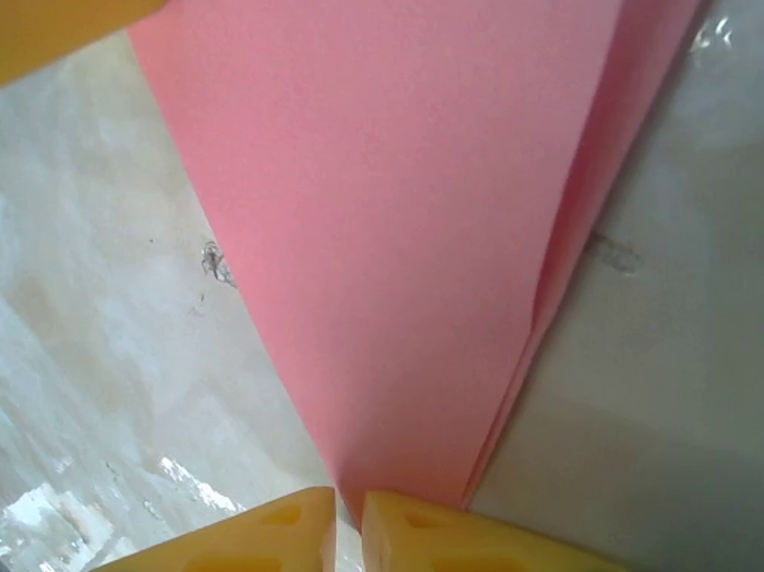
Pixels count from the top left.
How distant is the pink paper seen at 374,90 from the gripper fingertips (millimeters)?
approx 64mm
